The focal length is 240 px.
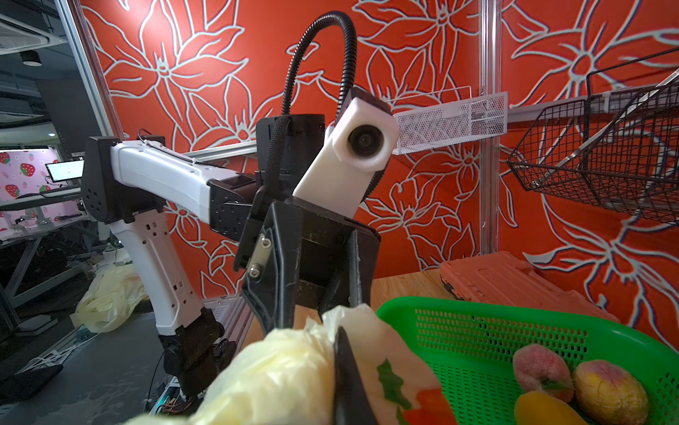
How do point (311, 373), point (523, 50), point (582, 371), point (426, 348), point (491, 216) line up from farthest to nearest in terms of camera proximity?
1. point (491, 216)
2. point (523, 50)
3. point (426, 348)
4. point (582, 371)
5. point (311, 373)

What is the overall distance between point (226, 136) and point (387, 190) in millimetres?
489

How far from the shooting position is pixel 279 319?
0.114 metres

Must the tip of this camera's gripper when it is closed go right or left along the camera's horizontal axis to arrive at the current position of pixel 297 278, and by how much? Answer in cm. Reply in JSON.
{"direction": "left", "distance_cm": 2.0}

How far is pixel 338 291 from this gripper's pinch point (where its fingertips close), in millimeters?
57

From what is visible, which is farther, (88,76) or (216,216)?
(88,76)

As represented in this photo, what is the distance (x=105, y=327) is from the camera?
2.207 feet

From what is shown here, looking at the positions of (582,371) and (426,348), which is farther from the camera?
(426,348)

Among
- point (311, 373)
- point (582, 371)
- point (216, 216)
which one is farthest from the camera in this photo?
point (582, 371)

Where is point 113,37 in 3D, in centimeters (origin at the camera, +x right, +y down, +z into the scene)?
(-55.7, -40.3, 60.3)

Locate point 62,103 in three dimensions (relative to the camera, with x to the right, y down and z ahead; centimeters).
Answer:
(-78.7, -28.2, 69.0)

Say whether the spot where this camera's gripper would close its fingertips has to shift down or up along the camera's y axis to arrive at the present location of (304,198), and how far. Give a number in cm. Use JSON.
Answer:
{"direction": "up", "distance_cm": 5.7}

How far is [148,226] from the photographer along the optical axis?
370mm

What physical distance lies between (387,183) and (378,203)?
0.062 meters

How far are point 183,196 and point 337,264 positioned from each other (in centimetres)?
24.0

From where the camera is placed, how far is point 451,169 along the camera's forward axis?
2.353ft

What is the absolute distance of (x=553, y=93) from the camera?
0.487 metres

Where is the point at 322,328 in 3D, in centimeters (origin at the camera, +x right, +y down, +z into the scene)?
(-0.4, 4.1, 8.7)

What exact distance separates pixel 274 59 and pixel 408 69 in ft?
1.186

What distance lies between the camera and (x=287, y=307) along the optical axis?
117mm

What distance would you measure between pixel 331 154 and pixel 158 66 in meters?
0.713

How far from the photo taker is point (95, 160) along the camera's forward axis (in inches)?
12.57

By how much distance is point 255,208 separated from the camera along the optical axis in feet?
0.655

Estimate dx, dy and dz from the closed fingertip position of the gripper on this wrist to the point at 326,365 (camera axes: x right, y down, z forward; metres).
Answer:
(-0.002, -0.005, -0.022)

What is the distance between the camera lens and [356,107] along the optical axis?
14.9 centimetres

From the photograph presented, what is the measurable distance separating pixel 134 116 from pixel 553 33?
1001 mm

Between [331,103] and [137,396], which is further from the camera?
[331,103]
